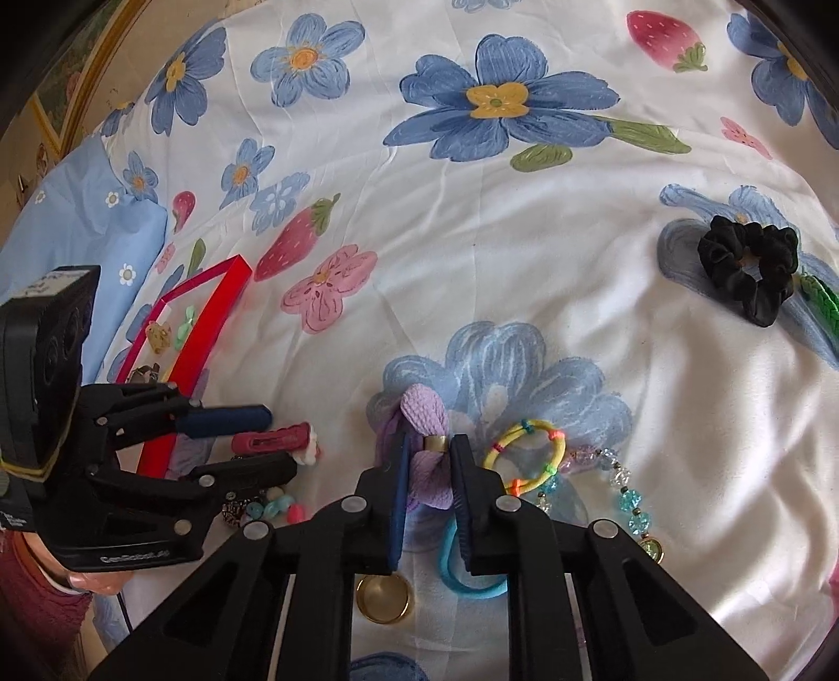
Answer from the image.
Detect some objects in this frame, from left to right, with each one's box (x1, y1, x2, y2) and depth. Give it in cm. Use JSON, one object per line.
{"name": "green hair clip", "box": [174, 305, 197, 352], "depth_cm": 27.7}
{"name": "colorful beaded bracelet", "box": [222, 487, 306, 528], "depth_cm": 13.5}
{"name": "gold ring", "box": [356, 573, 413, 624], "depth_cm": 9.7}
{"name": "blue hair tie", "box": [438, 516, 508, 599], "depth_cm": 9.0}
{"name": "yellow beaded hair tie", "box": [483, 419, 566, 497], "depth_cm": 10.1}
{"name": "colorful beaded bracelet", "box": [595, 448, 664, 564], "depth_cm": 8.2}

